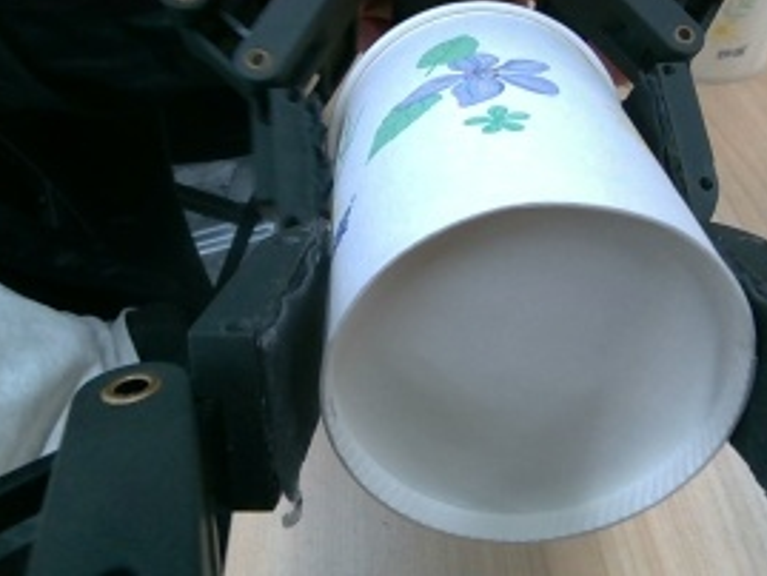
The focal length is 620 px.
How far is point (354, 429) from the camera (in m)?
0.08
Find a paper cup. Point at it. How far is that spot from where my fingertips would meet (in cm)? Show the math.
Where the fingertips would meet: at (506, 269), depth ≈ 11.2 cm
Paper cup: at (537, 377), depth ≈ 7.8 cm
Ahead = object depth − fingertip depth = 7.8 − 11.2 = -3.4 cm
Right of the fingertips ≈ 0.1 cm
Down from the fingertips ≈ 1.2 cm
Total distance = √(ahead² + right² + down²) = √((-3.4)² + 0.1² + 1.2²) = 3.6 cm
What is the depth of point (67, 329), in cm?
30.0
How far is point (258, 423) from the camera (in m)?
0.07
